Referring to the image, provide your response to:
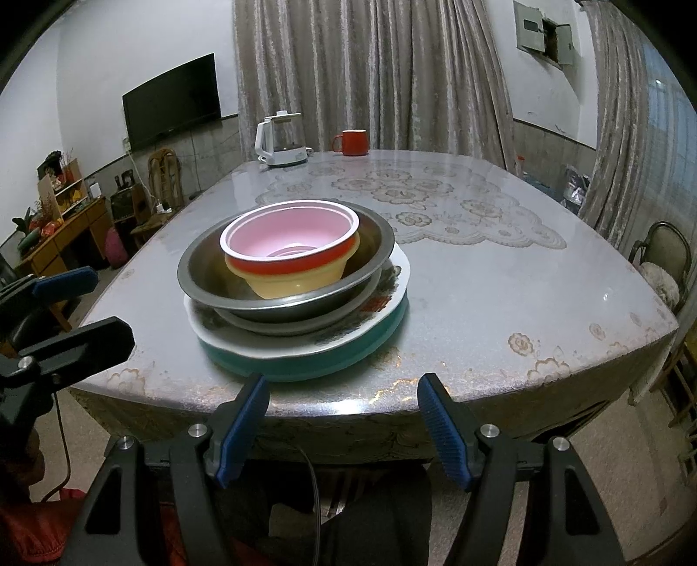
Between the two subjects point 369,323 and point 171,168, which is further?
point 171,168

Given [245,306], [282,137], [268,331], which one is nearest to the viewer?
[245,306]

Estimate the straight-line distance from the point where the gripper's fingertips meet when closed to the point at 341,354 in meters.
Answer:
0.048

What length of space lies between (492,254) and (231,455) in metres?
0.354

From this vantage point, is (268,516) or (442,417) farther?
(268,516)

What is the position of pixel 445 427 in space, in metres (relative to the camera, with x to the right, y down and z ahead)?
(0.036, 0.043, 0.081)

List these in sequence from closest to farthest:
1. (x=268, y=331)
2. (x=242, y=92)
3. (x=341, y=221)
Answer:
(x=268, y=331), (x=341, y=221), (x=242, y=92)

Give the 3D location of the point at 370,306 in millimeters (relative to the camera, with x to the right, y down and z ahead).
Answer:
(20, 2, 192)

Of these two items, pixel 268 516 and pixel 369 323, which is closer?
pixel 369 323

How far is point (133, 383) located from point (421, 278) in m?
0.309

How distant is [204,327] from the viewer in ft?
0.597

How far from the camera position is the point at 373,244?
21.1cm

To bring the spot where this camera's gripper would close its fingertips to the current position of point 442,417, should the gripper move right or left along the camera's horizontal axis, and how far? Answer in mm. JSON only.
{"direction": "right", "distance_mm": 35}

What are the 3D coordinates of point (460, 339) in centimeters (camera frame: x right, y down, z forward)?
(10.1, 3.1, 21.2)

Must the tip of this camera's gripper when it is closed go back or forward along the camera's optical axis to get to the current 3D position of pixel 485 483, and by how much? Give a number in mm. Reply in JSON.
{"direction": "back", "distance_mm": 77}

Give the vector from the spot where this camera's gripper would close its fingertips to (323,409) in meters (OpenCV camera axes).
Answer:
(-0.015, 0.037, 0.046)

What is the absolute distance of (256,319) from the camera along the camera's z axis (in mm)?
175

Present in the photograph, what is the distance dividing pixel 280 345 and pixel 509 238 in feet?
1.208

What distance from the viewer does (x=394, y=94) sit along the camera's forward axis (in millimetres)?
1471

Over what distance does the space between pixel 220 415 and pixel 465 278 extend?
10.61 inches

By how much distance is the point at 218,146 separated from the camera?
1.783 meters

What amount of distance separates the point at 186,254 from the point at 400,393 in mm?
206

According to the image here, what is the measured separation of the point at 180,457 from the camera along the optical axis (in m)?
0.060

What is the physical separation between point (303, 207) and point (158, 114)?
2.450 metres

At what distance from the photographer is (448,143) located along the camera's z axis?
5.412 ft

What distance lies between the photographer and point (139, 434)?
208 millimetres

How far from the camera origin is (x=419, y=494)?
0.998ft
